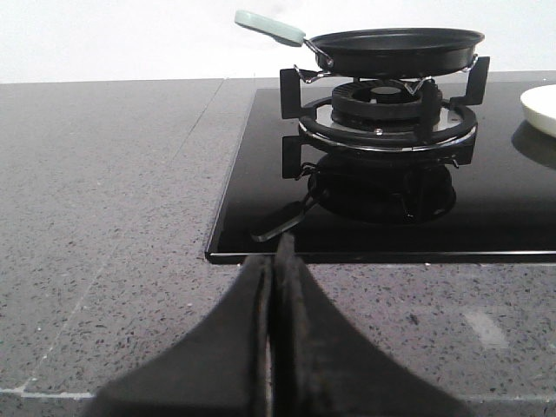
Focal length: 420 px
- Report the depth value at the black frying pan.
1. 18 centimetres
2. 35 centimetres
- 2.
